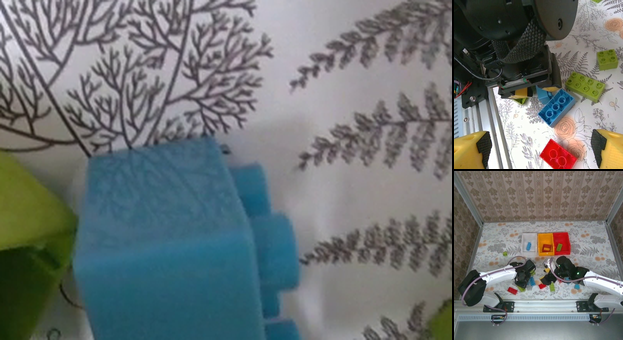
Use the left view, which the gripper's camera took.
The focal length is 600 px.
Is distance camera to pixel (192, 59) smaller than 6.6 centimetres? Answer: nope
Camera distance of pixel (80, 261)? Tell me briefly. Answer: 6.1 centimetres or so.
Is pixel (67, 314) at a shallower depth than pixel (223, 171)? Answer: nope
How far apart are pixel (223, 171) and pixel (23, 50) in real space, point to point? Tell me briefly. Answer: Just about 3.2 centimetres.
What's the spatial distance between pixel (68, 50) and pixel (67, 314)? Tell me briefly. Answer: approx 4.4 centimetres
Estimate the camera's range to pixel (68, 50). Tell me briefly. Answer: Looks like 8.3 centimetres.
